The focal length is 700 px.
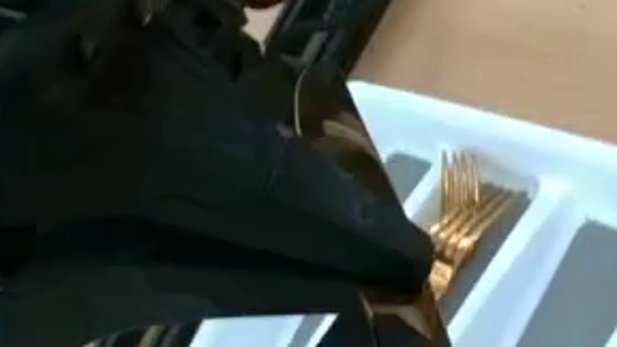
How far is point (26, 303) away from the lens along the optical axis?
118 millimetres

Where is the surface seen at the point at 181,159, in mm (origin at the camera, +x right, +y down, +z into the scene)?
(-21, -2, 117)

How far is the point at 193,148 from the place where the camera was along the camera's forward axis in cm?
11.7

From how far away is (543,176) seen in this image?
295 millimetres

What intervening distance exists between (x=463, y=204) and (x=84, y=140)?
23.3 cm

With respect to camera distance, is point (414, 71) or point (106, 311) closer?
point (106, 311)

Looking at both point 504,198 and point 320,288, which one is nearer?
point 320,288

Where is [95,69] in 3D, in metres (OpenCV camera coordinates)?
(-0.036, -0.017, 0.119)

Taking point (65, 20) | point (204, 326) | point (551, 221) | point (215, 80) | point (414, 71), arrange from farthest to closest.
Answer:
point (414, 71)
point (204, 326)
point (551, 221)
point (215, 80)
point (65, 20)

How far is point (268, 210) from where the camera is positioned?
121 millimetres

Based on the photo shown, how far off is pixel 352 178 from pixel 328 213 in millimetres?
13

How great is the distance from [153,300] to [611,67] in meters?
0.26

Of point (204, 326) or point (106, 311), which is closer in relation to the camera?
point (106, 311)

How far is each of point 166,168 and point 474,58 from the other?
287 mm

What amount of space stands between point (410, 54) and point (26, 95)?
32.1 cm

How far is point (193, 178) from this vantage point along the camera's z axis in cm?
11.8

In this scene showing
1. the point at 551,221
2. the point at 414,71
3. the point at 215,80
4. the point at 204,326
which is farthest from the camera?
the point at 414,71

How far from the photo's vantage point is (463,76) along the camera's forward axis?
1.226 ft

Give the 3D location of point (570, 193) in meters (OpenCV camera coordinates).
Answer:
(0.110, 0.009, 0.290)

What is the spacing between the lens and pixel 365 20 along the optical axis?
432mm

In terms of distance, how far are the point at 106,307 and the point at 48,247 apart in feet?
0.05

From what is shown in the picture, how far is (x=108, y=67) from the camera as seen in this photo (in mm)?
122

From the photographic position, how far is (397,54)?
414 millimetres
